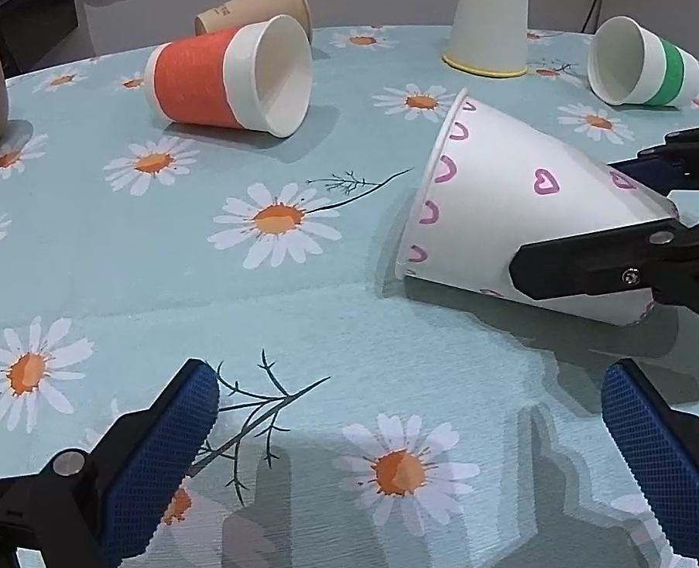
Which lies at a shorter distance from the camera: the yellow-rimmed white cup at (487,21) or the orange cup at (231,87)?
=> The orange cup.
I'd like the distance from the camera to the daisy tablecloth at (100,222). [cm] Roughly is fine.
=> 22 centimetres.
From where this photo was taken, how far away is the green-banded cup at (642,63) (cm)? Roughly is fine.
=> 30 centimetres.
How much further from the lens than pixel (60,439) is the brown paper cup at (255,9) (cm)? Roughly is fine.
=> 19 centimetres.
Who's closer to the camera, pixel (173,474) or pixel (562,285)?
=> Pixel (173,474).
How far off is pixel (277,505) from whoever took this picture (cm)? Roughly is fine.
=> 13 centimetres.
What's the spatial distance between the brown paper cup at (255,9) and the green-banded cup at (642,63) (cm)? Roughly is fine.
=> 32 centimetres.
